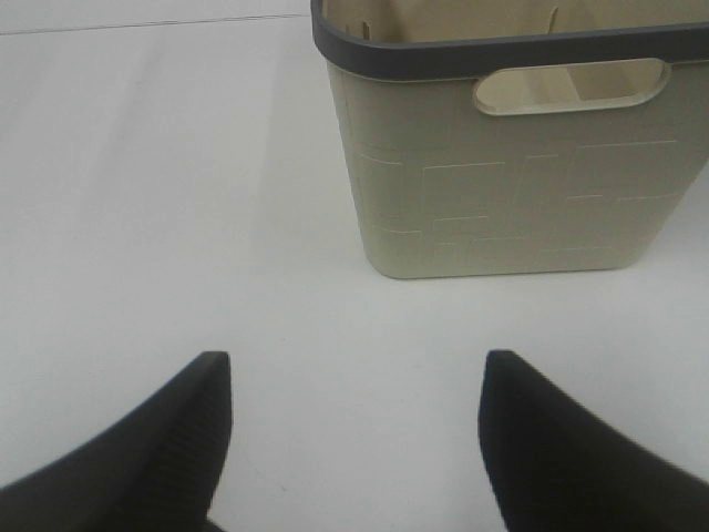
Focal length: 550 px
To grab the beige basket at [510, 188], do I steer left or right? Answer in a sentence.
Compared with the jaws, the beige basket at [510, 188] is off to the right.

The beige basket at [510, 188] — how far ahead of the fingertips along the approach axis? No need to be exact. Answer in a sentence.
The forward distance from the fingertips along the gripper's axis to the beige basket at [510, 188] is 22 centimeters.

